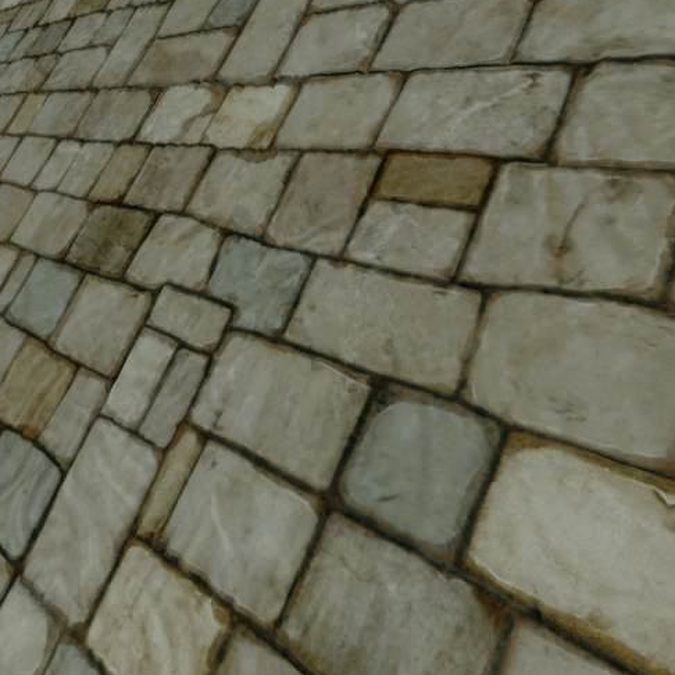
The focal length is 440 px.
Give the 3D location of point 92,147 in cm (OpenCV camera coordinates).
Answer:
(-136, -105, 229)

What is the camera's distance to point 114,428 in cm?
155

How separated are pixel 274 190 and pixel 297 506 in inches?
43.5

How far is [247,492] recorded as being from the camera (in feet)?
4.20

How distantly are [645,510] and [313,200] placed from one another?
123 cm

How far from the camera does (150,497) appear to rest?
55.4 inches

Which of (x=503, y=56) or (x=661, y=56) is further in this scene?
(x=503, y=56)

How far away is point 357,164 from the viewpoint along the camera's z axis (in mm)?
1532

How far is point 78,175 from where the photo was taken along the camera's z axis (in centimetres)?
225

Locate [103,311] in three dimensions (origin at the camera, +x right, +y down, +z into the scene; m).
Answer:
(-0.99, -0.11, 1.78)

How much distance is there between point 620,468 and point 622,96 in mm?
983

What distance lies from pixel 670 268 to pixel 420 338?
582mm

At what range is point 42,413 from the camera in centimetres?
172

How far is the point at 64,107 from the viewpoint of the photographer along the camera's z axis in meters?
2.60

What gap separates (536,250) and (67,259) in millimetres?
1991

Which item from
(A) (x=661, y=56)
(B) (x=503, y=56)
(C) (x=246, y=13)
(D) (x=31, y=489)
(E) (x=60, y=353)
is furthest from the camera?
(C) (x=246, y=13)

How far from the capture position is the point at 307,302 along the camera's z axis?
1.42 meters

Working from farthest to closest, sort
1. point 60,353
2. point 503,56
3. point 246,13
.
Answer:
point 246,13, point 60,353, point 503,56

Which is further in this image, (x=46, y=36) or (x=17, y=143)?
(x=46, y=36)

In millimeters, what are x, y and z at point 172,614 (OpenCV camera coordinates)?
(-467, 774, 1250)

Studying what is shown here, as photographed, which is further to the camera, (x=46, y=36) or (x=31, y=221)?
(x=46, y=36)

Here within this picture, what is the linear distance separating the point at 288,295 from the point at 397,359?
17.1 inches

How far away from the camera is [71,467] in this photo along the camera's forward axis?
1.57m
